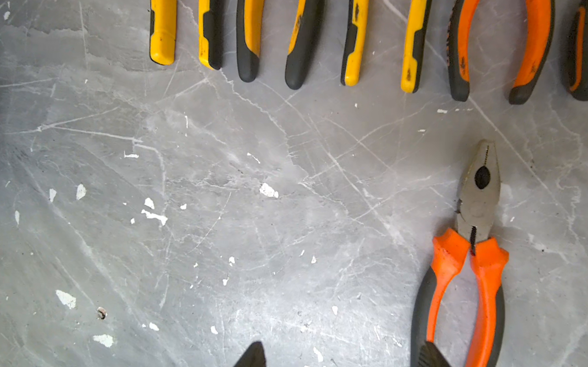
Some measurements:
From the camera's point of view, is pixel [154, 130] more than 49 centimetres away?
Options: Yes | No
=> No
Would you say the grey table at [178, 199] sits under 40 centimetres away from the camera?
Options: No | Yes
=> Yes
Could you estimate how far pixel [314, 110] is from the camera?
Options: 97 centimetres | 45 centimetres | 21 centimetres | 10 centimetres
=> 21 centimetres
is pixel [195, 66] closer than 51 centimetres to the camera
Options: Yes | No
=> Yes
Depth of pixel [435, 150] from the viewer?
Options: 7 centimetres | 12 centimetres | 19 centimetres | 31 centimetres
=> 19 centimetres
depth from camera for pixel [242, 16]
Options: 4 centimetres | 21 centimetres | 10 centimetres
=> 21 centimetres
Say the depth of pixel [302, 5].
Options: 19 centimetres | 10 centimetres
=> 19 centimetres
